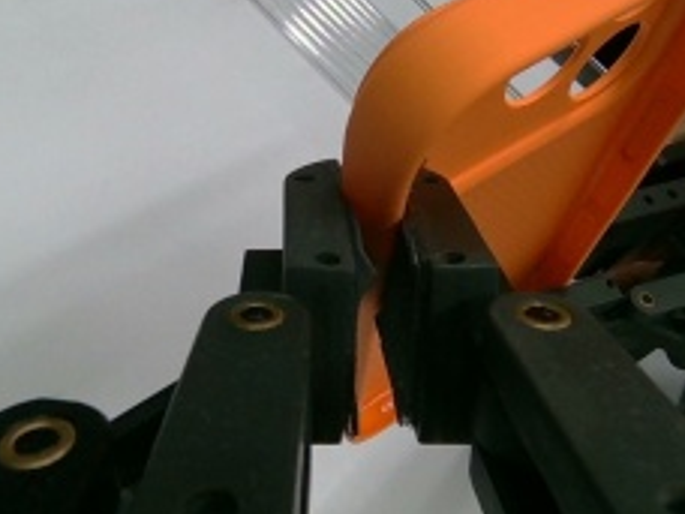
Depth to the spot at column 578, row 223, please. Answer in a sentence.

The depth is 187 millimeters.

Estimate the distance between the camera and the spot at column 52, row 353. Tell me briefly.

213 millimeters or so.

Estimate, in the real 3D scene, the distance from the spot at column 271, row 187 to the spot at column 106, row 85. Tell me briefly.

roughly 88 millimeters

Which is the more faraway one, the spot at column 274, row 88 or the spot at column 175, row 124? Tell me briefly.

The spot at column 274, row 88, I'd say.

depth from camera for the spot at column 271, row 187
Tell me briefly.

Roughly 303 millimeters.

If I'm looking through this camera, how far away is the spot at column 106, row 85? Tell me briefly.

Around 285 millimeters.

